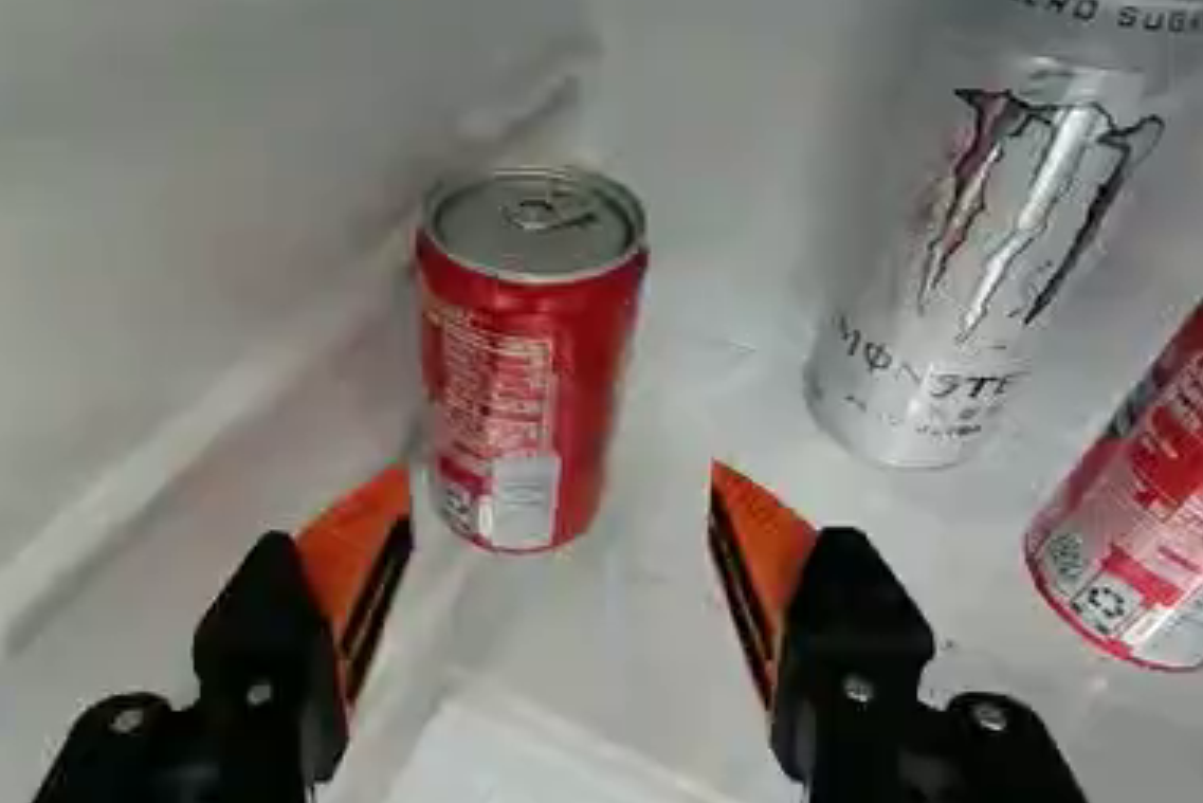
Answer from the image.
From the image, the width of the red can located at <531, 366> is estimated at 52 mm.
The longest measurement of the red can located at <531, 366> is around 110 mm.
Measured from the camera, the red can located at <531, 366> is 177 mm away.
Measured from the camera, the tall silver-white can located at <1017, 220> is 195 mm away.
